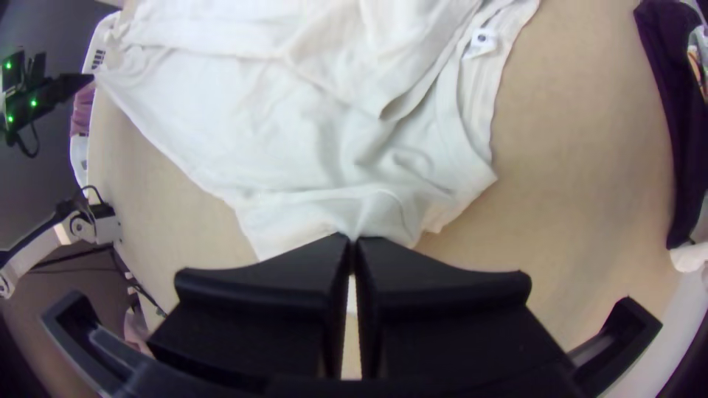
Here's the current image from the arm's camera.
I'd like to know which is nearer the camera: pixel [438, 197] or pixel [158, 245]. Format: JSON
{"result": "pixel [438, 197]"}
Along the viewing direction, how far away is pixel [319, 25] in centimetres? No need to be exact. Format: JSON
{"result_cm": 17}
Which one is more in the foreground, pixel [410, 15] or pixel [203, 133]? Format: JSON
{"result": "pixel [410, 15]"}
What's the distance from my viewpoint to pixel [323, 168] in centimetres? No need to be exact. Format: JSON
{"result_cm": 18}
